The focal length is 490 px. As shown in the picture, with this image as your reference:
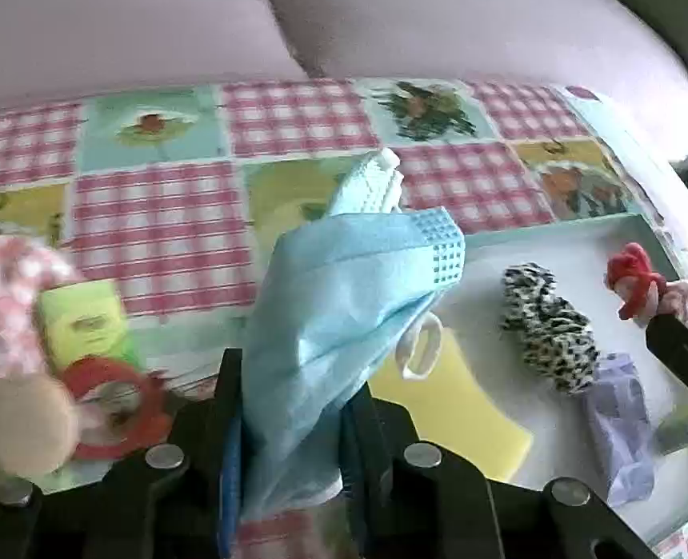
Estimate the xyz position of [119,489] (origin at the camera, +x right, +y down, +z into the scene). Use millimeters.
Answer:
(-36, 35, 69)

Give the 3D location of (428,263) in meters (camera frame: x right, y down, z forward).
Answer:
(0.019, -0.003, 0.110)

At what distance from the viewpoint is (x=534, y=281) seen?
0.998 ft

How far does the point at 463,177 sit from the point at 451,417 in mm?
217

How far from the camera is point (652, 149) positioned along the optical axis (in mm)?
489

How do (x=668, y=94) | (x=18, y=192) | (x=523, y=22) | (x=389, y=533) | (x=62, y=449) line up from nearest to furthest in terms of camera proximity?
(x=389, y=533), (x=62, y=449), (x=18, y=192), (x=523, y=22), (x=668, y=94)

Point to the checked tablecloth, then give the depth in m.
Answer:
(152, 217), 0.317 m

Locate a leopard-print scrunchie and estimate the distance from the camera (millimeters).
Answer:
(548, 329), 288 millimeters

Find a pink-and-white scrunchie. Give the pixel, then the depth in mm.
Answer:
[12,289], 213 mm

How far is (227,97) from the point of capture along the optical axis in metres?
0.391

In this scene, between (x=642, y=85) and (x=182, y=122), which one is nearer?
(x=182, y=122)

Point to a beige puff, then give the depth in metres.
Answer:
(24, 421), 0.177 metres

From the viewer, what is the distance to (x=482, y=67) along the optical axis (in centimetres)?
51.3

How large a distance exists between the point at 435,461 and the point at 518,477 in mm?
221

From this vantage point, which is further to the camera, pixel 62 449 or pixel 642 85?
pixel 642 85

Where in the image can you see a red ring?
[112, 393]

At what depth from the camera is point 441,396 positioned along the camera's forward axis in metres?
0.252

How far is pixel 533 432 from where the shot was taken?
0.280 metres

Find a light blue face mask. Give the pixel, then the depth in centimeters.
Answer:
(336, 321), 9.9 centimeters

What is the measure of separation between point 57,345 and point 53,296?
3.0 centimetres

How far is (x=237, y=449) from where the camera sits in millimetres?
92

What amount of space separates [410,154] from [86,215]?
0.843 ft

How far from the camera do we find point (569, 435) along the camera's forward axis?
28.2cm
